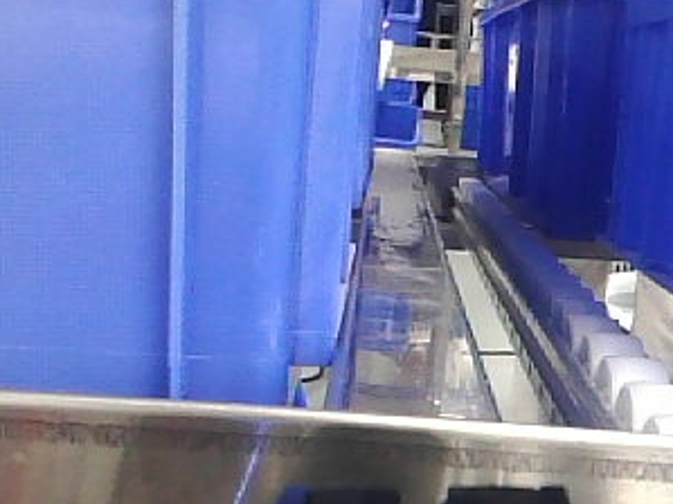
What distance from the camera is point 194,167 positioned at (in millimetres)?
252

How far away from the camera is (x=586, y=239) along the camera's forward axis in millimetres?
750

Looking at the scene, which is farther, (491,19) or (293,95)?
(491,19)

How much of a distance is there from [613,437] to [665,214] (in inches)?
12.78

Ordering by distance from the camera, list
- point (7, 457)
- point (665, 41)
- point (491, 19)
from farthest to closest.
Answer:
point (491, 19)
point (665, 41)
point (7, 457)

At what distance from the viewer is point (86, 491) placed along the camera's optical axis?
0.774 ft

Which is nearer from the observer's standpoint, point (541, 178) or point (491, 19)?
point (541, 178)

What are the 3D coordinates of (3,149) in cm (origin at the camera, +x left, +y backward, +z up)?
(7.3, -24.9, 2.2)

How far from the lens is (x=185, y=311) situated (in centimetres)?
25.8

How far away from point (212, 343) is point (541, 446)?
0.259 ft

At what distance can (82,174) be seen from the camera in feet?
0.82

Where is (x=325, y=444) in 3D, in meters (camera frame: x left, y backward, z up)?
(0.002, -0.233, -0.040)

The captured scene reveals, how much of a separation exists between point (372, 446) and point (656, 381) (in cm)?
16.8

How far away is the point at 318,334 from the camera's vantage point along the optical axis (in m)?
0.29

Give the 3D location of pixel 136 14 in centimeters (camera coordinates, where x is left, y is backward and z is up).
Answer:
(4.3, -24.3, 5.1)

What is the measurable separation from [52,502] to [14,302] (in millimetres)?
47

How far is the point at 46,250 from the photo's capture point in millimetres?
254

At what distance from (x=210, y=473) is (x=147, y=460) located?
13 mm

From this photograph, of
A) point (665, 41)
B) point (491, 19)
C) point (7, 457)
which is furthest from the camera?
point (491, 19)

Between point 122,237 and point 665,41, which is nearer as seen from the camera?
point 122,237

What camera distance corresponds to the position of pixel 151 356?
0.852ft

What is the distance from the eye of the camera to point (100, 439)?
0.23m

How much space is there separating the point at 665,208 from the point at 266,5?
13.59 inches
